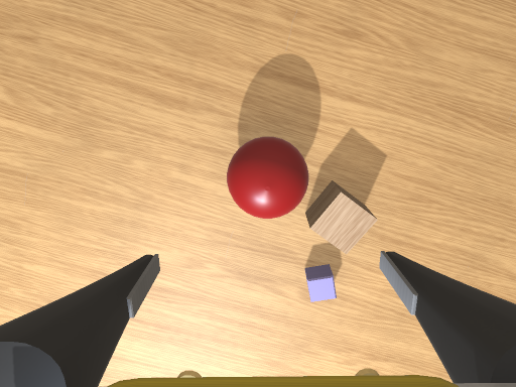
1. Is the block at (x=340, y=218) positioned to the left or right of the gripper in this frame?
right
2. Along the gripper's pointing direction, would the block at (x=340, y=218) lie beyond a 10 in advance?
no
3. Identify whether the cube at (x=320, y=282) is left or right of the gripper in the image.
right
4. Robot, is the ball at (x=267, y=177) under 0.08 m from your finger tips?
no
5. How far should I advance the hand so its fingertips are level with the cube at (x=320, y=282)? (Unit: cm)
15.6 cm
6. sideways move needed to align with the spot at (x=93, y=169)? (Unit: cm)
15.9 cm to the left
